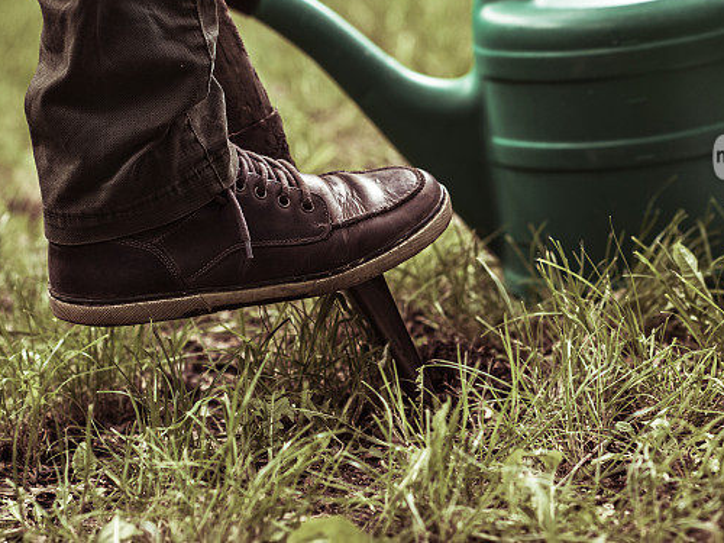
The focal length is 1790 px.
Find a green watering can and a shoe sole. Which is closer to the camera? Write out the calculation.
Green watering can: at (575, 71), depth ≈ 144.1 cm
Shoe sole: at (251, 296), depth ≈ 128.2 cm
Comparison: 128.2 < 144.1
Answer: shoe sole
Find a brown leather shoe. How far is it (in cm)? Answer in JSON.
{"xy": [254, 245], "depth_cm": 127.8}
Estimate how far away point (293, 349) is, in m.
1.396
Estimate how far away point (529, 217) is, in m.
1.511
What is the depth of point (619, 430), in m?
1.261
